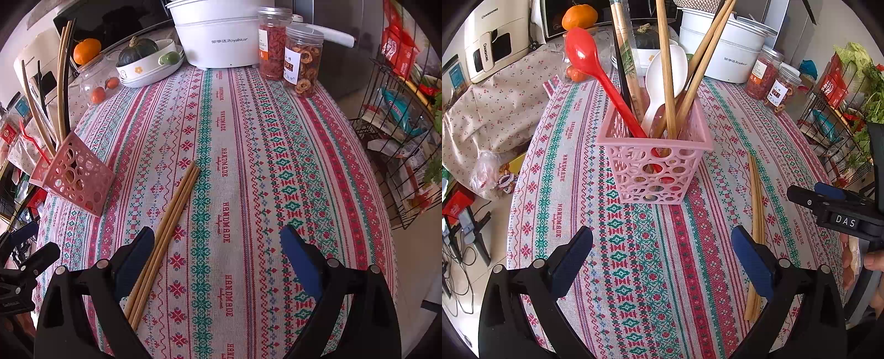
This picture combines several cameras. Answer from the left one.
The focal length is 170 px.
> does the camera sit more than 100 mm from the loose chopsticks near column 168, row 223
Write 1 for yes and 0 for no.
1
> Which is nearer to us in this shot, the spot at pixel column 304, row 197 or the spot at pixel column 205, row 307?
The spot at pixel column 205, row 307.
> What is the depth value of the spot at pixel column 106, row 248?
Around 163 mm.
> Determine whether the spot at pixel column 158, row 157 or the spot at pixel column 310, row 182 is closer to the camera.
The spot at pixel column 310, row 182.
